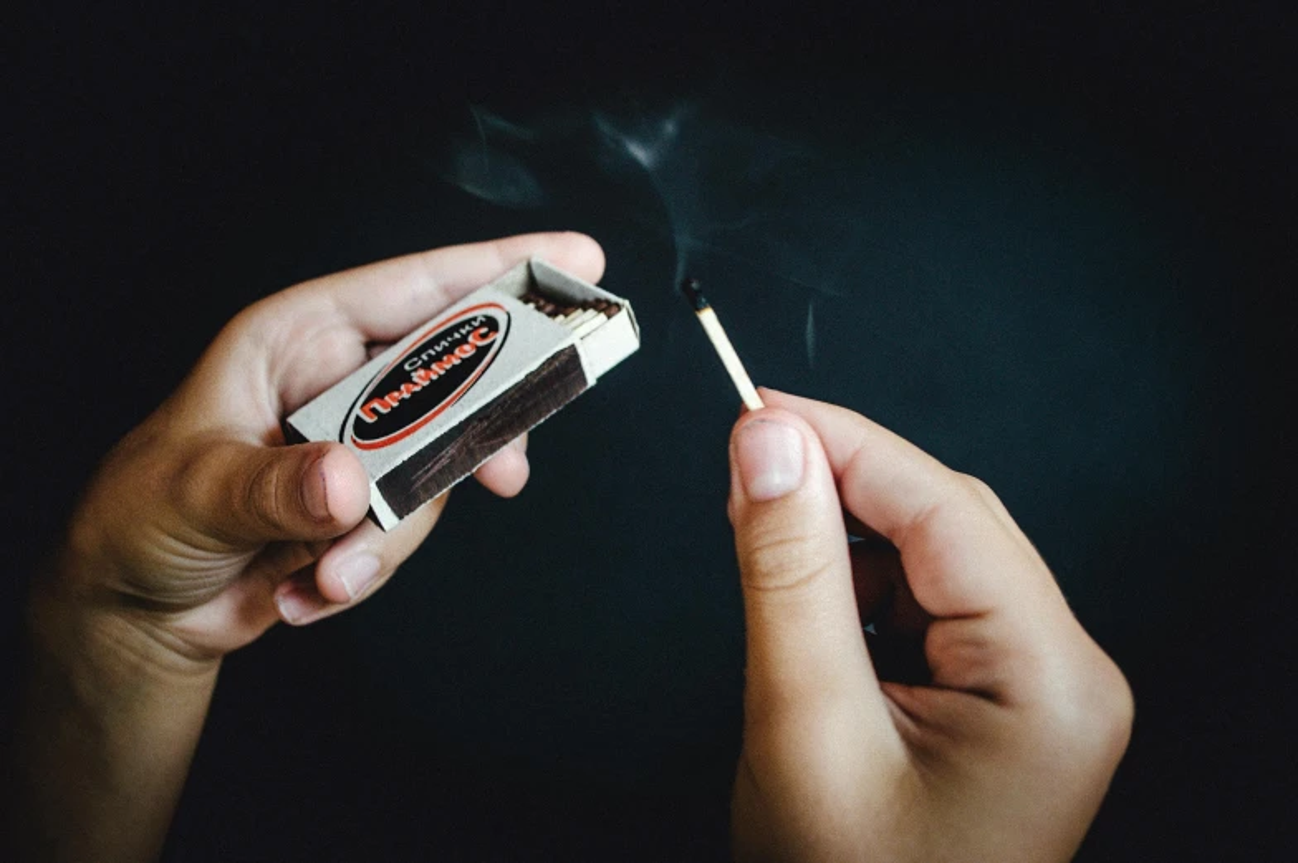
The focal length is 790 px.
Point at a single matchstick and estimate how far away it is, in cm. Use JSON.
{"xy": [721, 343], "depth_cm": 12.0}
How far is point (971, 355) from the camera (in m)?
0.154
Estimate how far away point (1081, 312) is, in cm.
14.7
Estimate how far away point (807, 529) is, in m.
0.113
